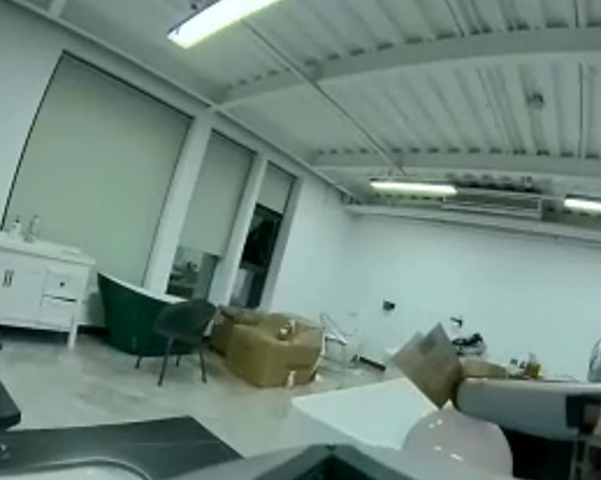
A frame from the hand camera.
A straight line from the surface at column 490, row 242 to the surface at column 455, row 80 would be 253.5 centimeters long.
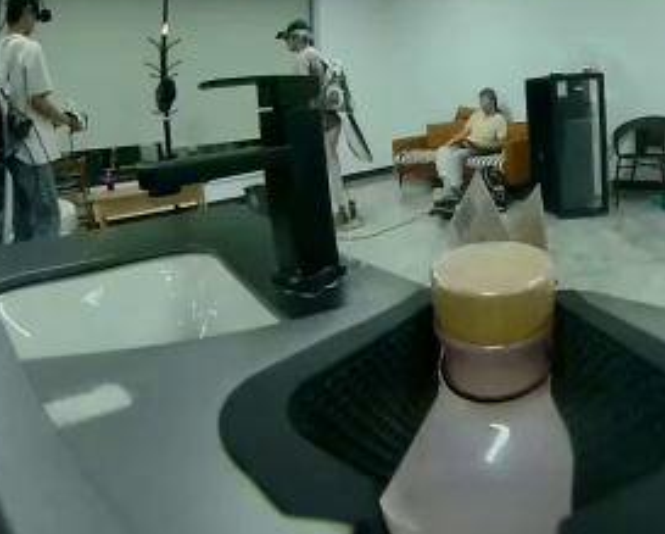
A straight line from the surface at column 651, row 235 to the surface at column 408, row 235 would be 157.8 centimeters long.
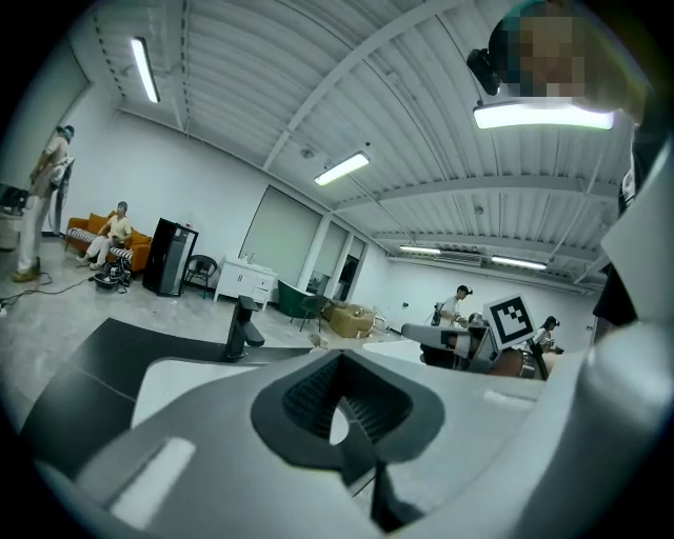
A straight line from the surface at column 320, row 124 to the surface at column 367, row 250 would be 345.0 centimeters long.
